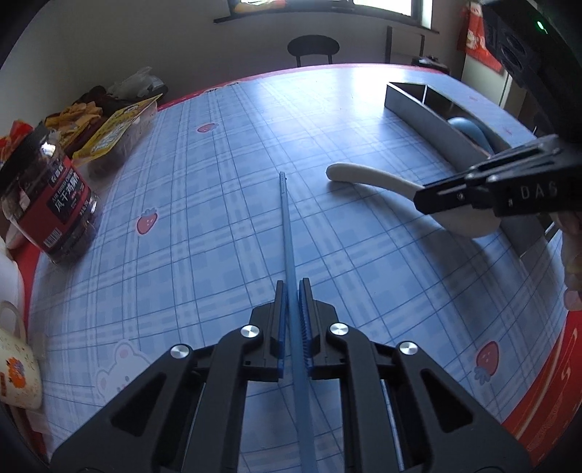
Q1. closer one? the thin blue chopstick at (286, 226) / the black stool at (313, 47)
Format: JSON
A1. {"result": "thin blue chopstick"}

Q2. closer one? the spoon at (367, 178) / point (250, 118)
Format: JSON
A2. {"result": "spoon at (367, 178)"}

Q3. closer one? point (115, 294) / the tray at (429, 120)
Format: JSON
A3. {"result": "point (115, 294)"}

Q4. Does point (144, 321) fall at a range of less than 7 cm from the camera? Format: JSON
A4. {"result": false}

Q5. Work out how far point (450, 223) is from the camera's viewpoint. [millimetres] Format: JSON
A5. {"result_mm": 131}

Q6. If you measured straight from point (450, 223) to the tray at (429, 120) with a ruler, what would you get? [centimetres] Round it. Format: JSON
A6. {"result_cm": 15}

